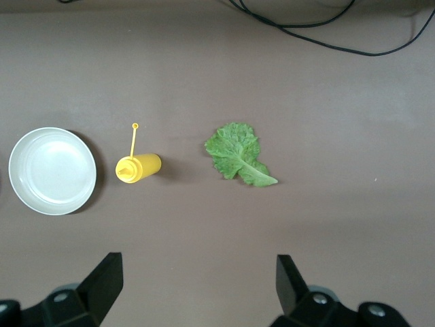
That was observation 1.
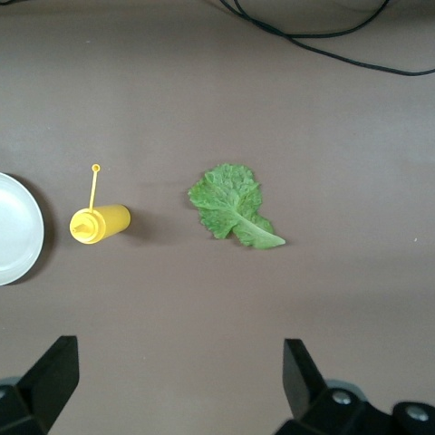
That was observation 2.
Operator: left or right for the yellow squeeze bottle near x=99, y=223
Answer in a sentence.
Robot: With the gripper as reference, the yellow squeeze bottle near x=99, y=223 sits to the left.
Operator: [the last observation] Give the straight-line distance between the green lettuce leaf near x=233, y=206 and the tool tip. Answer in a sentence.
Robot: From the fingertips, the distance to the green lettuce leaf near x=233, y=206 comes to 42.1 centimeters.
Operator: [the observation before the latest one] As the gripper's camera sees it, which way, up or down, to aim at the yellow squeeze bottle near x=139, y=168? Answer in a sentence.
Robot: The gripper, to aim squarely at the yellow squeeze bottle near x=139, y=168, must move in the image up.
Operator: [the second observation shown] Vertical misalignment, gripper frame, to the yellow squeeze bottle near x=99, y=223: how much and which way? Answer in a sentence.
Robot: According to the wrist camera, the yellow squeeze bottle near x=99, y=223 sits relative to the claw's center line at 1.9 centimeters up.
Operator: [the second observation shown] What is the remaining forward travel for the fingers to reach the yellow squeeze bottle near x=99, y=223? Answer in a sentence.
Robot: Along the tool axis, the yellow squeeze bottle near x=99, y=223 sits beyond the tool tip by 30.1 centimeters.
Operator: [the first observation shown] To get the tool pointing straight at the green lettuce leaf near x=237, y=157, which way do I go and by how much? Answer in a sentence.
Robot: The alignment correction needed for the green lettuce leaf near x=237, y=157 in the gripper's own frame is 5.4 centimeters right and 2.8 centimeters up.
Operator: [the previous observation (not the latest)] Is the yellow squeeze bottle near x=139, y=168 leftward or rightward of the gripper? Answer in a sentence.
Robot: Relative to the end effector, the yellow squeeze bottle near x=139, y=168 falls on the left.
